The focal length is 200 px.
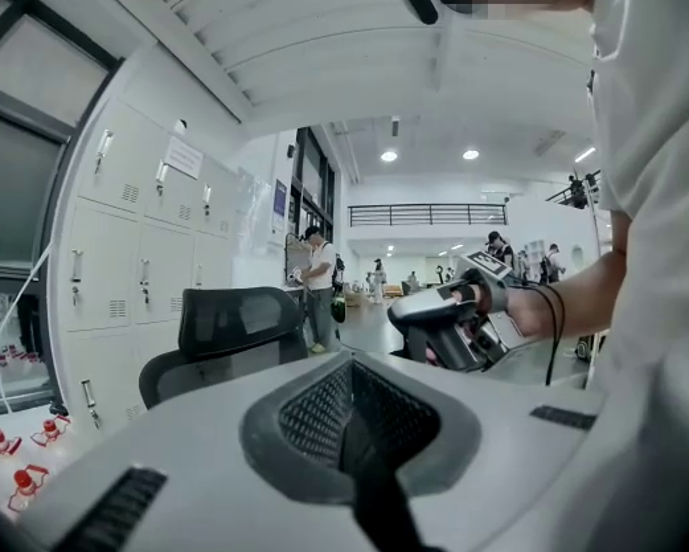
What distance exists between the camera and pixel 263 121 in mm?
1526

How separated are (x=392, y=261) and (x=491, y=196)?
13.416ft

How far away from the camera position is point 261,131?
1668 millimetres

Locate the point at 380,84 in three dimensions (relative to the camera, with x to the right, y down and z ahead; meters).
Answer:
(0.319, -1.686, 1.295)

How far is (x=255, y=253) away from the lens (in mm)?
1552

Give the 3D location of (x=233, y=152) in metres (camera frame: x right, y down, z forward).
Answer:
(-1.090, -1.178, 1.582)

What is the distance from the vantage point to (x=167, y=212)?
702 mm

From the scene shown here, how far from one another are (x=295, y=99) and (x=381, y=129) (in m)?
4.07

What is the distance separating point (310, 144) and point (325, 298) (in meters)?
4.05

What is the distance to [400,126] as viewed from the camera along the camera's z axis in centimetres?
439.5

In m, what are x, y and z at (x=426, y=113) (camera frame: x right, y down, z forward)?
(0.732, -1.425, 1.359)

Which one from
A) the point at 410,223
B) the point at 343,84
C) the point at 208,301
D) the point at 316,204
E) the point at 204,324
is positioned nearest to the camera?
the point at 204,324

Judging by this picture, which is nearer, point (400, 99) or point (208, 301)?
point (208, 301)

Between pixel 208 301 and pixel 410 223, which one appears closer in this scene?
pixel 208 301

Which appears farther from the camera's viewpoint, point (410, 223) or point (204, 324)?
point (410, 223)

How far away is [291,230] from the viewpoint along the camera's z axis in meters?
3.62

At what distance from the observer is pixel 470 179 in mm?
5515

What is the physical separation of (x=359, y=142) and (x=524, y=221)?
601.4 cm

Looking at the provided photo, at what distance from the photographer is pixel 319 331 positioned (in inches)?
96.61

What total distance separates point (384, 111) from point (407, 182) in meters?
4.96

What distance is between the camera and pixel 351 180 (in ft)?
20.06

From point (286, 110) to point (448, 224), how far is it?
5568mm

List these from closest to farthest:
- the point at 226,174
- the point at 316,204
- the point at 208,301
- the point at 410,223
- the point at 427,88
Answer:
1. the point at 208,301
2. the point at 226,174
3. the point at 427,88
4. the point at 316,204
5. the point at 410,223
